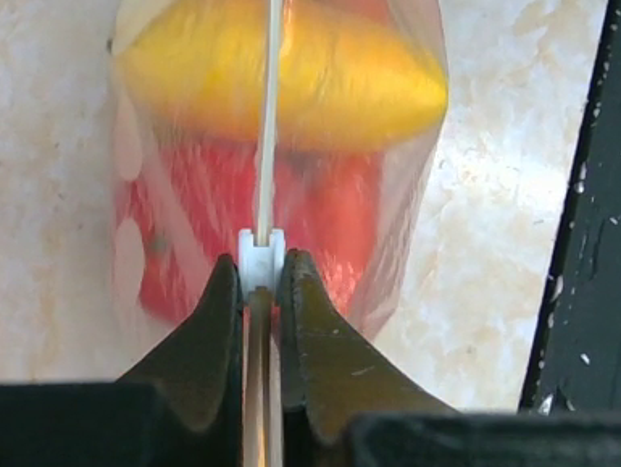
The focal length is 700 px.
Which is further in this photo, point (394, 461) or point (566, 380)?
point (566, 380)

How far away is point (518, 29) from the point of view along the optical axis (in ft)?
1.341

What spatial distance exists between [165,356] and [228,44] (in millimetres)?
125

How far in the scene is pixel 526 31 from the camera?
0.409 m

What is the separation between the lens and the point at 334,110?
0.701 feet

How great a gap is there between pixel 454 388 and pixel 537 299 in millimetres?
67

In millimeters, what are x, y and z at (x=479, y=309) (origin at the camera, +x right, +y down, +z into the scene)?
(90, 40, 385)

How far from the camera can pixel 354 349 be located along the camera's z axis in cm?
9.4

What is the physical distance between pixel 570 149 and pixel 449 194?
0.077 metres

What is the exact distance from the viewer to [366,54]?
0.712 ft

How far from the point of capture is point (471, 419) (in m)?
0.035

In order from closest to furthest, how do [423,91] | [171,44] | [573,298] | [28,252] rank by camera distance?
[171,44]
[423,91]
[28,252]
[573,298]

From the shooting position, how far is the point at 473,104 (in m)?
0.400

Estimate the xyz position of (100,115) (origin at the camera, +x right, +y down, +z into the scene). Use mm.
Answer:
(-115, -65, 374)

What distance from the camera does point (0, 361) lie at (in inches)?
13.85

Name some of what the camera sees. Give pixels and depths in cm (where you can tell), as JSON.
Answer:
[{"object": "small white slider", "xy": [263, 259], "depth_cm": 13.6}, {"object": "zipper", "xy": [276, 31]}]

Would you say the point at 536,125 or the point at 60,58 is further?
the point at 536,125
